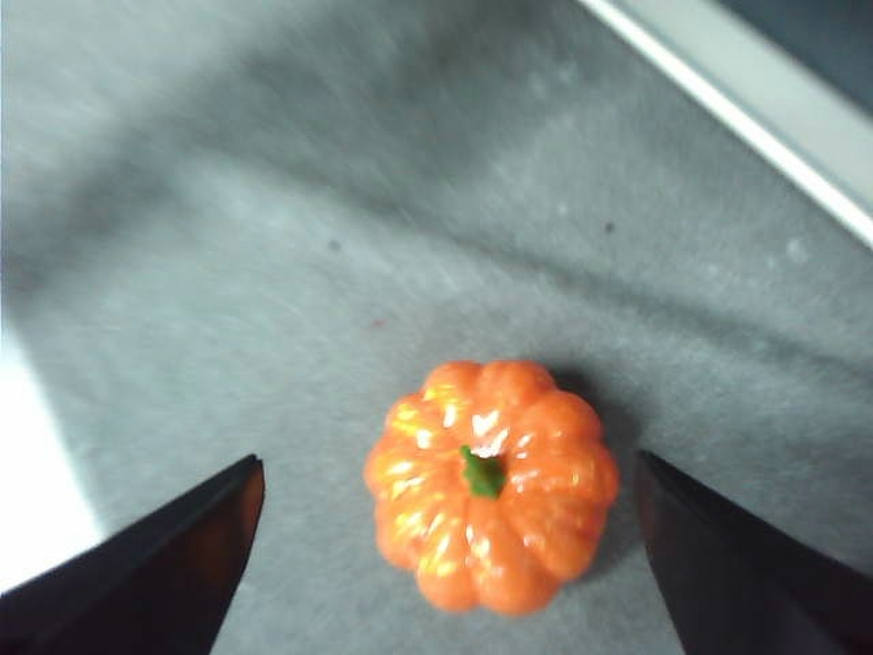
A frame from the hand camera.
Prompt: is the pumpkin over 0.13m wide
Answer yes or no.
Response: No

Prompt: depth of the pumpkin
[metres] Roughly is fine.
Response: Roughly 0.17m from the viewpoint.

